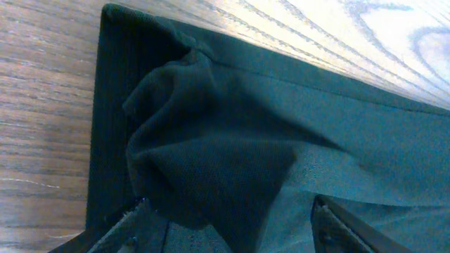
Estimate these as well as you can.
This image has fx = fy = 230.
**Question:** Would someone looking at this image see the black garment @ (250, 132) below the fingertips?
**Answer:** no

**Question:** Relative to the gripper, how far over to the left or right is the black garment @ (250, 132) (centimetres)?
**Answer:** 1.6 to the right

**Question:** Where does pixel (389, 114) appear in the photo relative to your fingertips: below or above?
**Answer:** above

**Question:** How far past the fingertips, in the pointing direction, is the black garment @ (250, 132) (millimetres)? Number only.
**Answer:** 57

